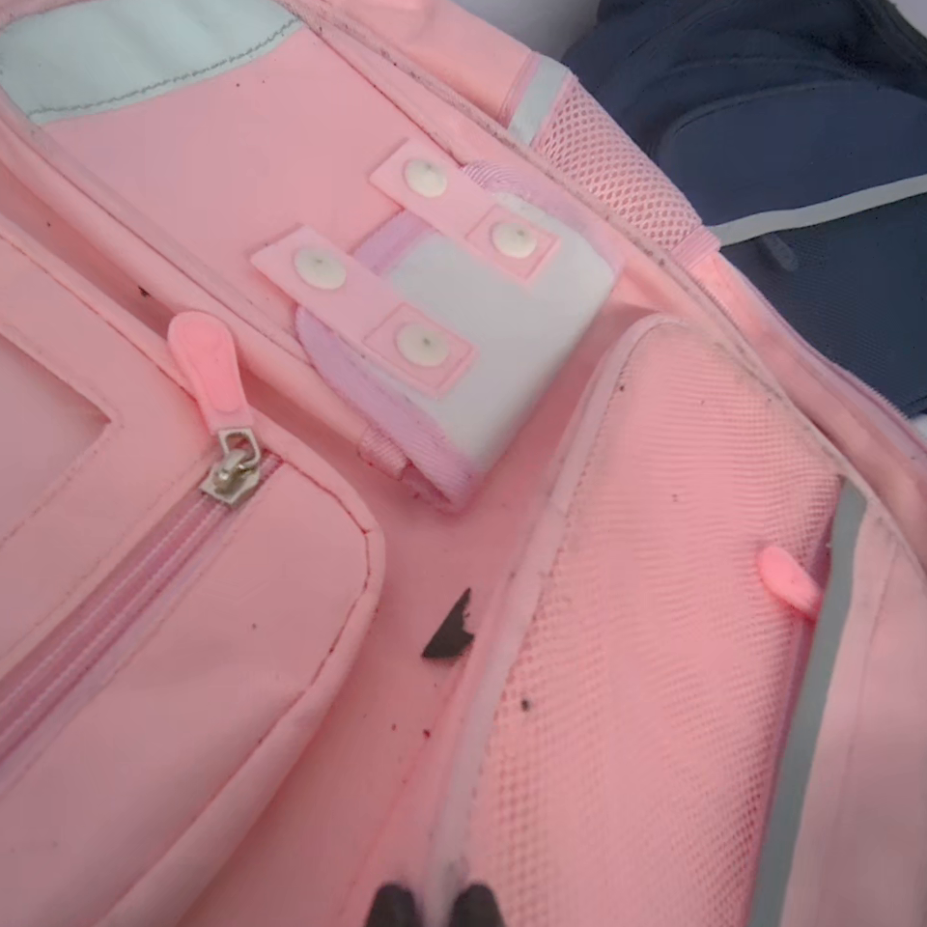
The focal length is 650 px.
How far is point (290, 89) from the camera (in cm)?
22.7
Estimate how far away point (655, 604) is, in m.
0.150
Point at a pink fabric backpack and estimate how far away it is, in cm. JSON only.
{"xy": [2, 697], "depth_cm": 12.2}
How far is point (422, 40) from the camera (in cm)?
25.9
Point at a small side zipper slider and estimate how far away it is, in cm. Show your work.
Position in the image: (202, 343)
Endpoints: (195, 311), (239, 503)
Span in pixels = √((239 − 195)² + (503 − 311)²) = 197 px
True span ≈ 5.1 cm
Distance = focal length × true span / span in pixels = 650 × 5.1 / 197 = 16.8 cm
